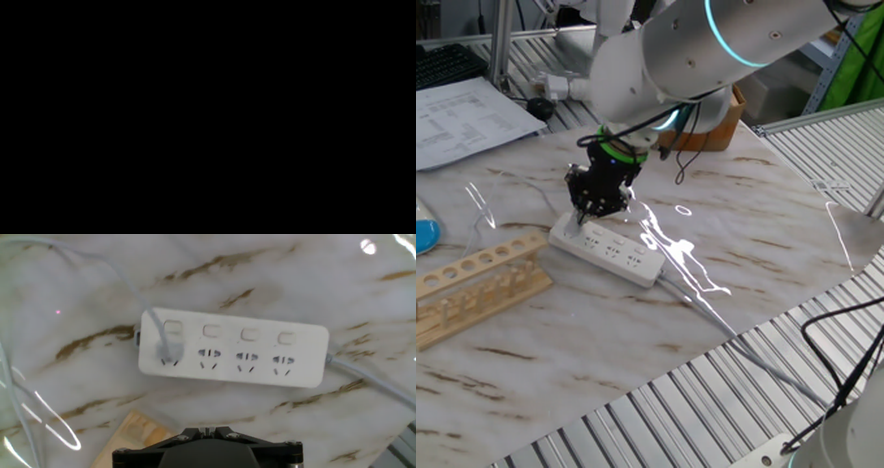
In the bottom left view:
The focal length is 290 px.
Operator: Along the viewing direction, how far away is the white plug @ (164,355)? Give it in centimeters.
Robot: The white plug @ (164,355) sits about 31.9 cm away.
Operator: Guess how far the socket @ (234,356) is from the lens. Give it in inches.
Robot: 12.8 in or so.
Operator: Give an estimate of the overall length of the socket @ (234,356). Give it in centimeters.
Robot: Roughly 20.8 cm.
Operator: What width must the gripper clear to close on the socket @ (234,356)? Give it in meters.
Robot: Just about 0.072 m.
